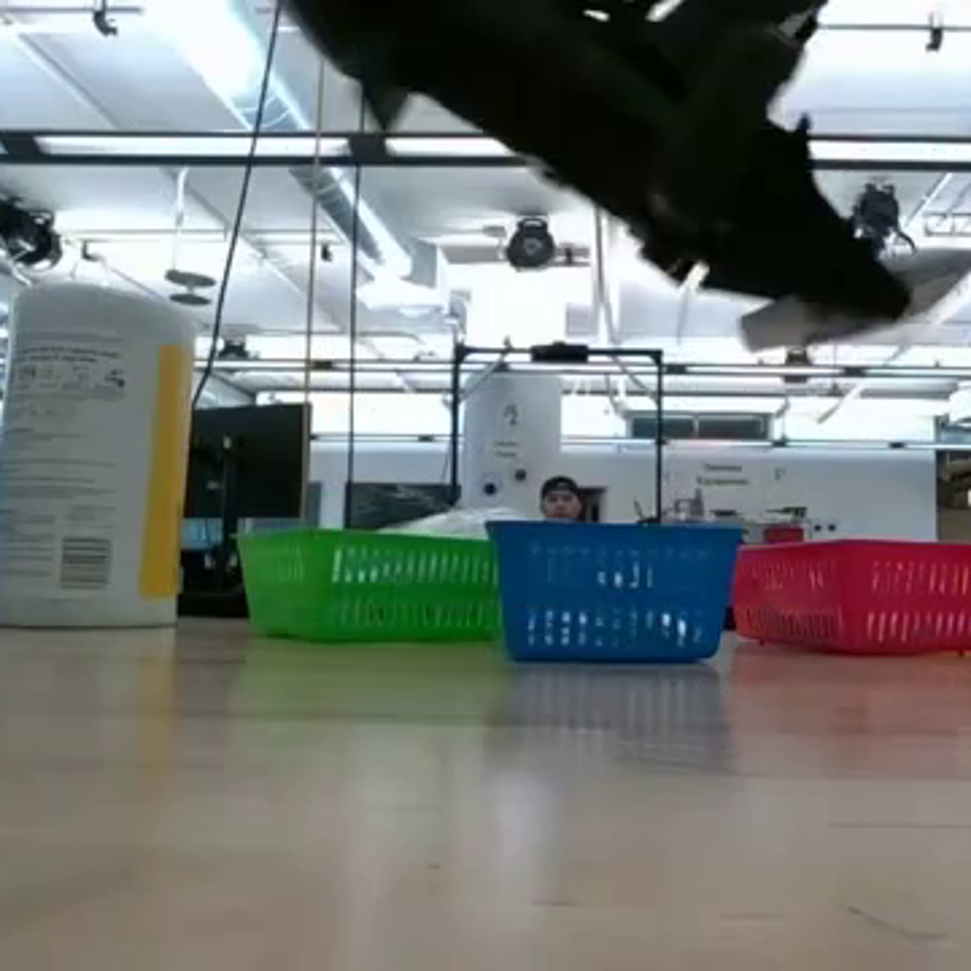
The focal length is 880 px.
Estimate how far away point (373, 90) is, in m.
0.32
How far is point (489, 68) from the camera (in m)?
0.30
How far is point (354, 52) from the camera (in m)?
0.32
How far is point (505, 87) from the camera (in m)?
0.31
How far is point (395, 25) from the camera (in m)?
0.31
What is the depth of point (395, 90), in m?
0.33
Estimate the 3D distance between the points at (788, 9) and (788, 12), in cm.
0.8
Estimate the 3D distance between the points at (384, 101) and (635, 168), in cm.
13.7
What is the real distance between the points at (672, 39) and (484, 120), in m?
0.07
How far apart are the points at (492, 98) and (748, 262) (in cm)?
10.8
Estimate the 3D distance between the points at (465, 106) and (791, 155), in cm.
12.0
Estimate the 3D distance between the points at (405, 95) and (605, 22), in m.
0.09
